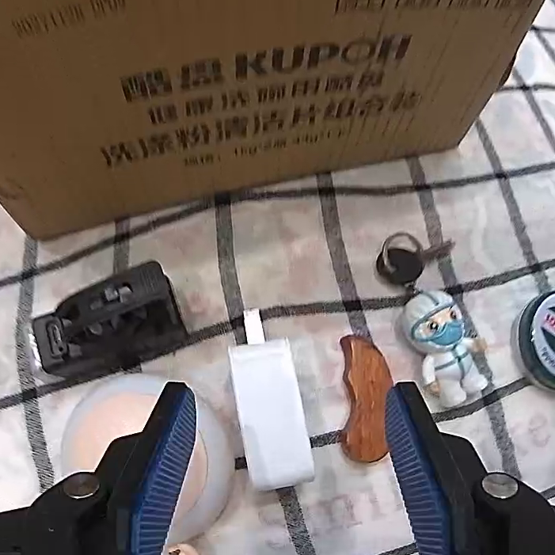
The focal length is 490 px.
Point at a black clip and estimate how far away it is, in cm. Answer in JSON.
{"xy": [108, 319], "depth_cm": 18.5}
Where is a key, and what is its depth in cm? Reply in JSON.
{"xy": [402, 259], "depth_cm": 23.0}
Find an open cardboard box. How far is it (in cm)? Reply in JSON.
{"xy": [215, 49], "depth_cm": 13.8}
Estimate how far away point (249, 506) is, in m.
0.19
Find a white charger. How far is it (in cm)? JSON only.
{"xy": [269, 413], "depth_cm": 16.4}
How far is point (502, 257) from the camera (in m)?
0.24
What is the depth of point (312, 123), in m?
0.19
